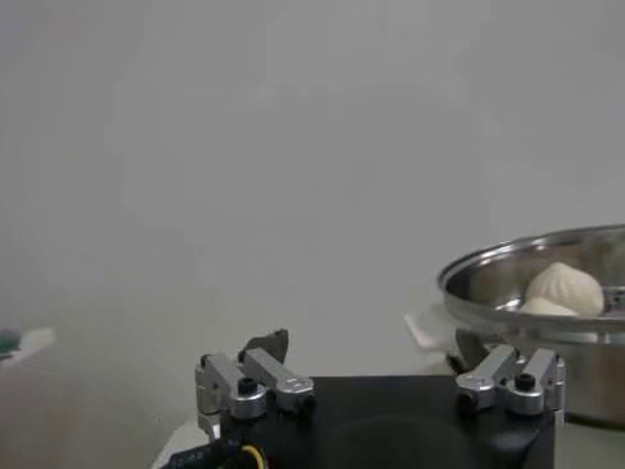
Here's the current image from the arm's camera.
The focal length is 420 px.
How far is the spot at (52,111) from where the picture was taken, in cm? Tell me briefly. Answer: Roughly 67.1 centimeters.
camera to the spot at (225,266) distance pls
Answer in cm. Tell me briefly. Answer: Close to 68.1 centimeters.
Estimate the camera's range to the spot at (346,316). Answer in cm. Tell me briefly. Answer: 67.8 centimeters.
The spot at (164,105) is less than 200 centimeters from camera, true? Write 1 for yes and 0 for no. Answer: 1
From this vantage point, how far off is the spot at (91,161), in cm? Tell me briefly. Answer: That's 67.6 centimeters.
